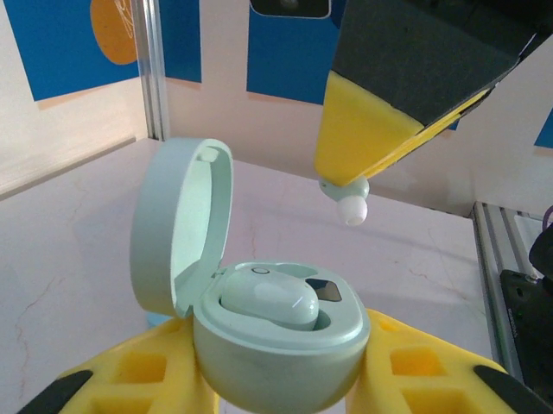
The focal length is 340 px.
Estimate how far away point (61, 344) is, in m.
0.33
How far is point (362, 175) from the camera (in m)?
0.13
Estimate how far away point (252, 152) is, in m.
0.79
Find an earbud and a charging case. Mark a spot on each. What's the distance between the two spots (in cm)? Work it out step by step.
Earbud: pixel (275, 297), depth ≈ 6.9 cm
Charging case: pixel (265, 366), depth ≈ 6.0 cm
Difference across the image ≈ 1.0 cm
Depth difference = 6.9 - 6.0 = 0.9 cm
Straight-line distance = sqrt(difference across the image^2 + depth difference^2) = sqrt(1.0^2 + 0.9^2) = 1.3 cm
